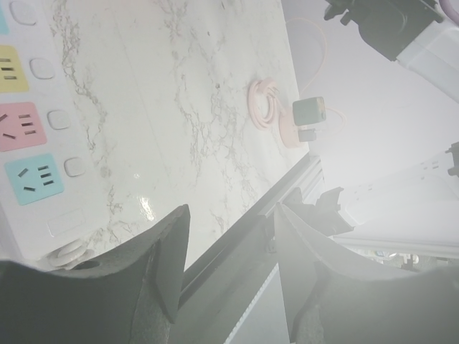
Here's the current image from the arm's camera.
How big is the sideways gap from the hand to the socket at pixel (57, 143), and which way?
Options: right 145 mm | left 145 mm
left 145 mm
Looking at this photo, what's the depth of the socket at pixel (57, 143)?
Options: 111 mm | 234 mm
234 mm
